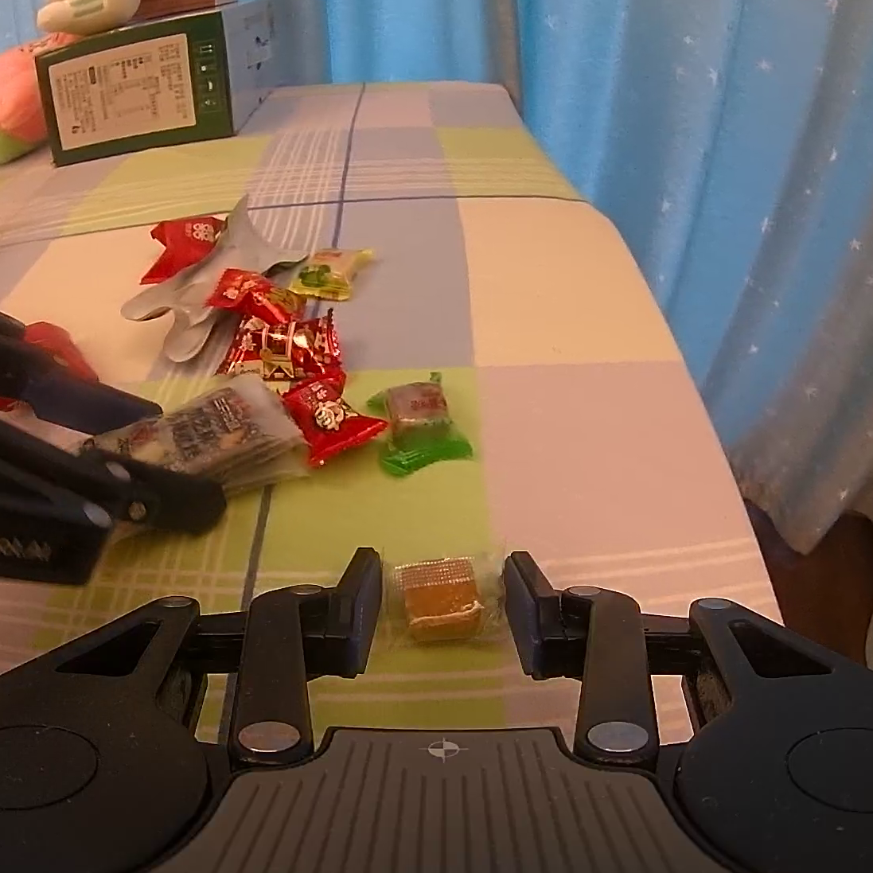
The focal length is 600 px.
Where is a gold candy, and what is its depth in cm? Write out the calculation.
Pixel: (440, 599)
Opposite edges: (432, 560), (450, 642)
Size in pixels = √((450 − 432)² + (642 − 560)²) = 84 px
Real size ≈ 2.4 cm
Depth = focal length × real size ÷ size in pixels = 600 × 2.4 ÷ 84 = 17.1 cm
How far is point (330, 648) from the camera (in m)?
0.09
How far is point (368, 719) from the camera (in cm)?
14.7
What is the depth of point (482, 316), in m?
0.28
